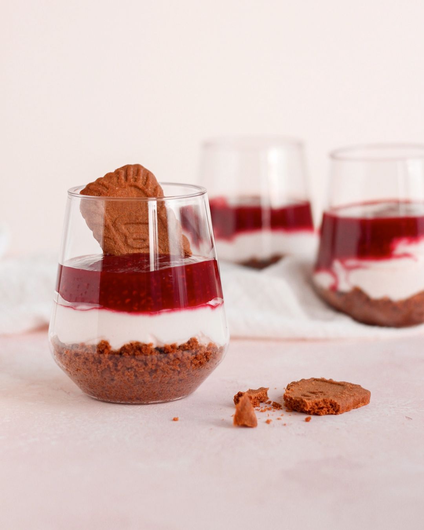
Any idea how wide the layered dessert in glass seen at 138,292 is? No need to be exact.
Close to 8 centimetres.
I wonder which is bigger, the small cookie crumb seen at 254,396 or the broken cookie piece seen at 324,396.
In real life, the broken cookie piece.
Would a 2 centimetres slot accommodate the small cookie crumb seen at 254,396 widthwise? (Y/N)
Y
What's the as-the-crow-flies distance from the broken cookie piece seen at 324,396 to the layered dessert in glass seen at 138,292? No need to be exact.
About 10 centimetres apart.
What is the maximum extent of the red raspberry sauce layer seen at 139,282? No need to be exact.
around 7 centimetres
